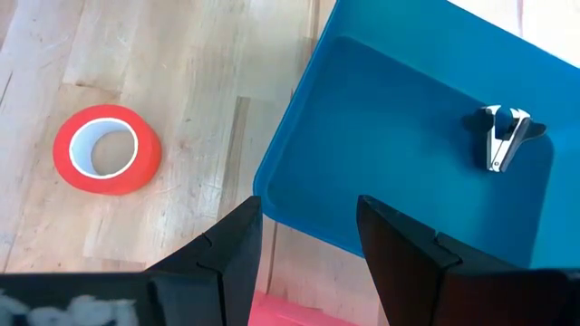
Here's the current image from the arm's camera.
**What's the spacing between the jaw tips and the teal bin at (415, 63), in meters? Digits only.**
0.210

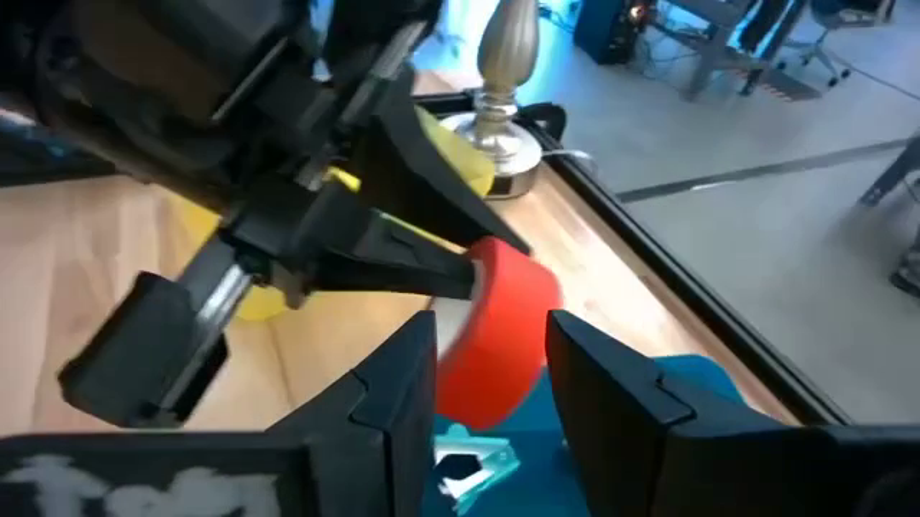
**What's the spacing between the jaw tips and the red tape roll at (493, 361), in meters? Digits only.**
0.032

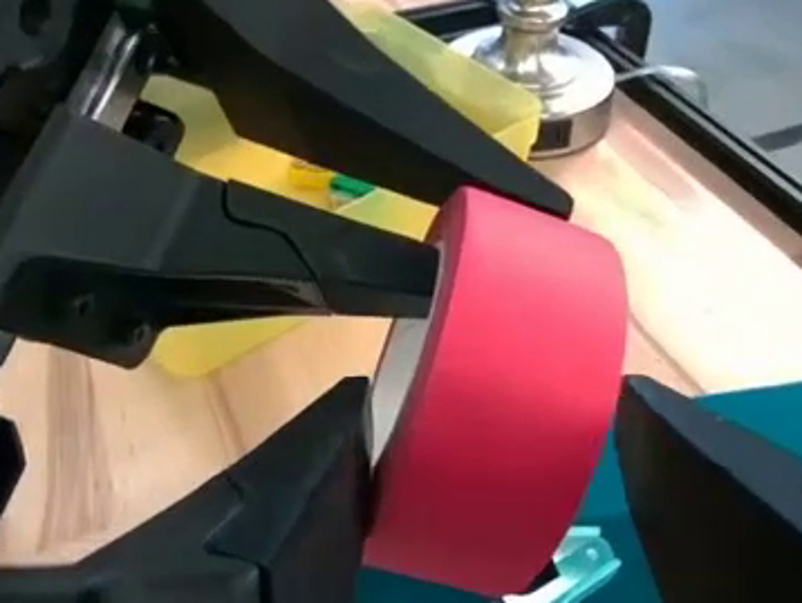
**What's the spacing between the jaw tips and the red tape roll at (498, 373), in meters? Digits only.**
0.019

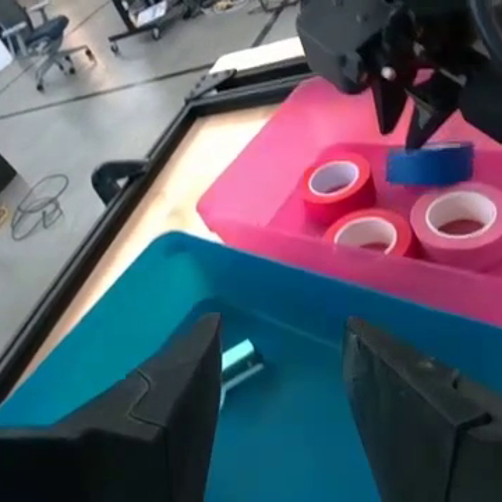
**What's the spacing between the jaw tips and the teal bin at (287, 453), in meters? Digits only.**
0.177

